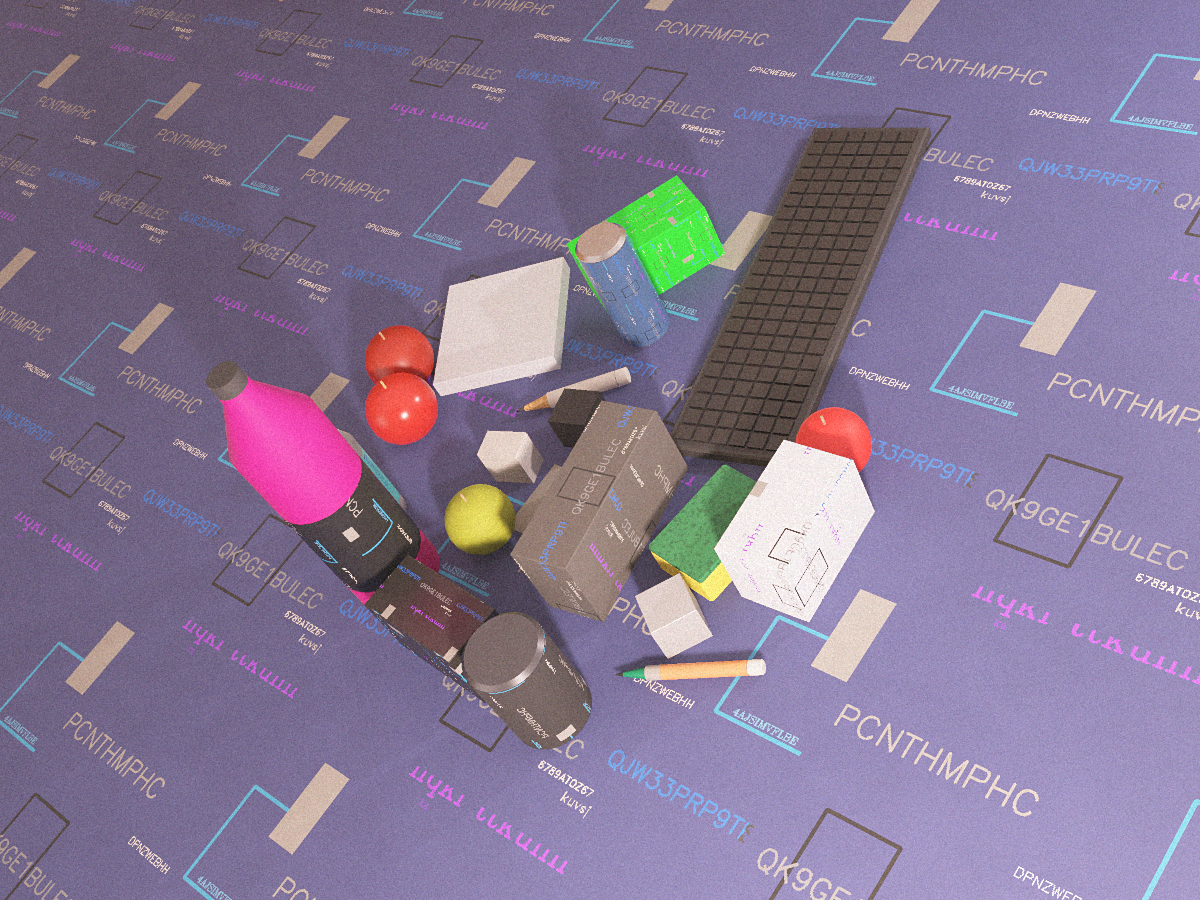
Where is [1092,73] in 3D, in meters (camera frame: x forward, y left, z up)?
(1.475, -0.501, 0.383)

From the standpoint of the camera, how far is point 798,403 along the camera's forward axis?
1339mm

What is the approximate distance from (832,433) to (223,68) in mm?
1344

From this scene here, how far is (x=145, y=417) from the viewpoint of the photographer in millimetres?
1732

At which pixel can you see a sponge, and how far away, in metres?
[702,533], 1.260 metres

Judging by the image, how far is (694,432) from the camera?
136.6 cm

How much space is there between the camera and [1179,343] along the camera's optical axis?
4.056 ft

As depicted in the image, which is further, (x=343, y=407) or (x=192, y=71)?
(x=192, y=71)

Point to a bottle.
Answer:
(316, 481)

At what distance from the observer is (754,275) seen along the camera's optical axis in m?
1.459

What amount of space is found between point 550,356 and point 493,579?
10.13 inches

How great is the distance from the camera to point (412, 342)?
5.036 feet

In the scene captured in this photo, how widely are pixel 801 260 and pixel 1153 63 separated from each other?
1.326 feet

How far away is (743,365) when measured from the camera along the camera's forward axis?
139.4cm

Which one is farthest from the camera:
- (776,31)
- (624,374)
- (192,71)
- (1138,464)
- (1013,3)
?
(192,71)

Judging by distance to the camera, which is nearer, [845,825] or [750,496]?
[845,825]

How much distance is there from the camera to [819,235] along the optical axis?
146.2 cm

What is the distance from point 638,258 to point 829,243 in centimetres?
19.4

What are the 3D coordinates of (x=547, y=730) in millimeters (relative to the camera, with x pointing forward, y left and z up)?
(1202, 43, -232)
